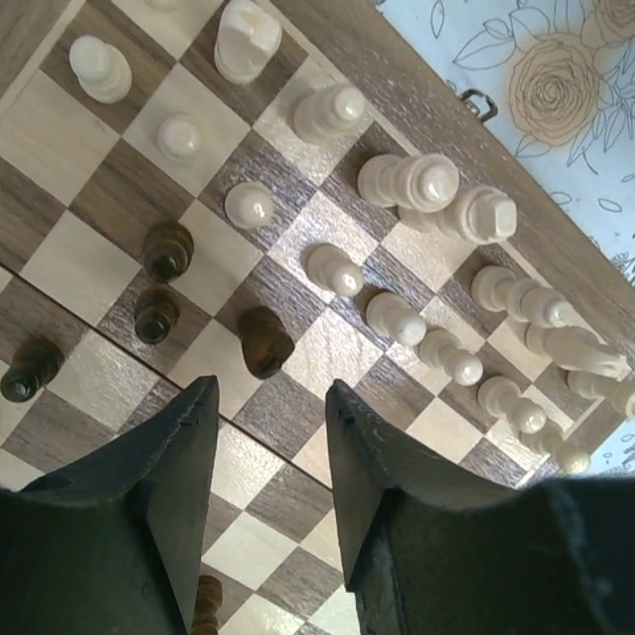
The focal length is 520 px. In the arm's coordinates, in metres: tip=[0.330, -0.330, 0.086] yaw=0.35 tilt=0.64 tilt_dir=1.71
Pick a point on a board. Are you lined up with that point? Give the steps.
Board: pixel (68, 184)
Where the gripper would land, going straight down: (266, 379)
Error right in the image ≈ -0.062 m
Error up in the image ≈ 0.057 m
Image right, in the arm's axes = (cos(yaw), sin(yaw)) = (cos(0.35), sin(0.35)) = (0.939, 0.343)
Image up, in the arm's axes = (-sin(yaw), cos(yaw)) = (-0.343, 0.939)
Move = error right × image right + error up × image up = -0.062 × (0.939, 0.343) + 0.057 × (-0.343, 0.939) = (-0.078, 0.032) m
New position = tip + move = (0.330, -0.330) + (-0.078, 0.032) = (0.252, -0.298) m
Distance to move = √((-0.078)² + 0.032²) = 0.084 m
Lined up (within 0.02 m)? 0.084 ≥ 0.02, so no
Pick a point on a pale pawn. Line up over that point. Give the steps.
Pale pawn: pixel (99, 66)
Where the gripper would land, going straight down: (266, 379)
Error right in the image ≈ -0.045 m
Error up in the image ≈ 0.087 m
Image right, in the arm's axes = (cos(yaw), sin(yaw)) = (cos(0.35), sin(0.35)) = (0.939, 0.343)
Image up, in the arm's axes = (-sin(yaw), cos(yaw)) = (-0.343, 0.939)
Move = error right × image right + error up × image up = -0.045 × (0.939, 0.343) + 0.087 × (-0.343, 0.939) = (-0.072, 0.066) m
New position = tip + move = (0.330, -0.330) + (-0.072, 0.066) = (0.258, -0.264) m
Distance to move = √((-0.072)² + 0.066²) = 0.098 m
Lined up before moving (within 0.02 m)? 0.098 ≥ 0.02, so no
